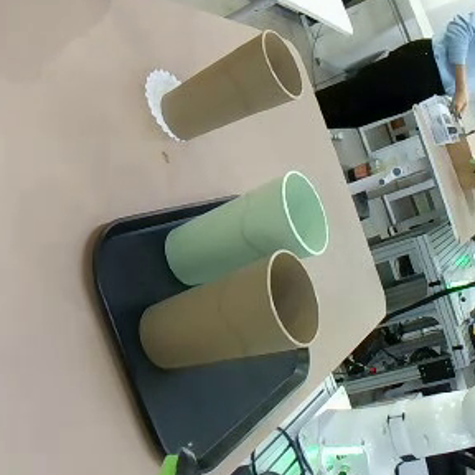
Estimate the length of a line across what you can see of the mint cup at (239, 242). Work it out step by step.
True size ≈ 17.4 cm
Opposite edges: (174, 273), (322, 204)
Apparent size = sqrt((322 - 174)^2 + (273 - 204)^2) = 163 px
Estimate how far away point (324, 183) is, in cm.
109.2
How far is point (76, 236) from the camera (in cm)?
51.6
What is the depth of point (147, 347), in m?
0.560
